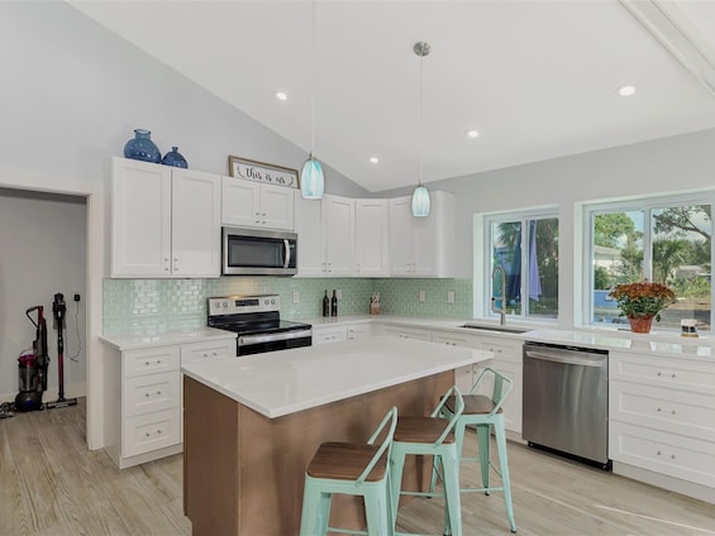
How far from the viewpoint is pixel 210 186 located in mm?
3691

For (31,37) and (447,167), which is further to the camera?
(447,167)

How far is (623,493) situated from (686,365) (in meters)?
0.92

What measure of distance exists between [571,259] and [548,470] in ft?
5.80

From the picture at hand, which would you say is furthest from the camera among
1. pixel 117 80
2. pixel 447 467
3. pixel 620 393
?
pixel 117 80

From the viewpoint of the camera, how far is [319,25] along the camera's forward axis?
2867mm

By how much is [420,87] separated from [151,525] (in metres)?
3.40

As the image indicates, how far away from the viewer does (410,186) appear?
491cm

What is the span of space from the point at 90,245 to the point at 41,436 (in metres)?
1.71

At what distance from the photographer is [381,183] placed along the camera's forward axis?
16.8 feet

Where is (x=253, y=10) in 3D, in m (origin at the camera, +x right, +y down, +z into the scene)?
(-0.71, -1.77, 2.89)

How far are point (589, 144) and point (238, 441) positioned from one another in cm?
347

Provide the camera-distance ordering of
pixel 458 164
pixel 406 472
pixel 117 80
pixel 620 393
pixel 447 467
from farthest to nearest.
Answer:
pixel 458 164 → pixel 117 80 → pixel 620 393 → pixel 406 472 → pixel 447 467

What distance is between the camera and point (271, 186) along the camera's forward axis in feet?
13.5

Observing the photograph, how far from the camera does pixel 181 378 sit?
3262 millimetres

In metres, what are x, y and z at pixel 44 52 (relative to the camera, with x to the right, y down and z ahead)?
(-2.36, -1.63, 3.19)

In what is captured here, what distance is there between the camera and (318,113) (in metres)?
3.95

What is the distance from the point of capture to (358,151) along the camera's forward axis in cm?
450

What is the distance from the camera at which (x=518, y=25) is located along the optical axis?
8.07ft

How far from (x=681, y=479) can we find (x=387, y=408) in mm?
2017

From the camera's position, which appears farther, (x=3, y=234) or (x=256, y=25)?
(x=3, y=234)

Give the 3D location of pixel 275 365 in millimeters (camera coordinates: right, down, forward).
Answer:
(-425, 508, 2174)

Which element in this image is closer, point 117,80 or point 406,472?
point 406,472
